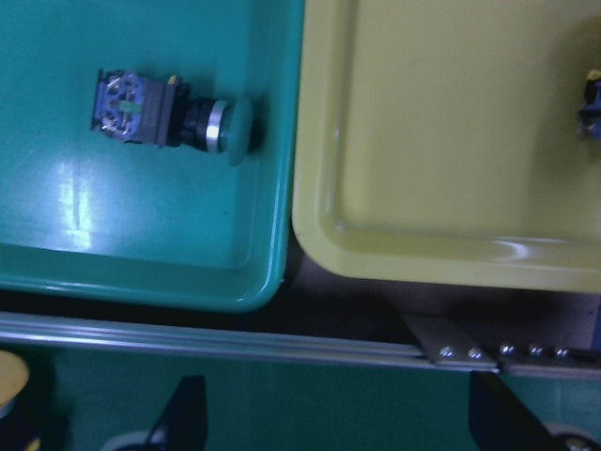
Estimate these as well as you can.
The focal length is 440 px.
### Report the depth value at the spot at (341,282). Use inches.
10.9 in.

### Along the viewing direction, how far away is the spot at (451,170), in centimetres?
26.3 cm.

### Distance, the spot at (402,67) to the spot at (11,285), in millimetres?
253 mm.

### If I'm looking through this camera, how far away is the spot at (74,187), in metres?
0.259 m.

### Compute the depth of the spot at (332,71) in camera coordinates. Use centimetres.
23.2 cm.

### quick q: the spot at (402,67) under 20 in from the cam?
Yes.

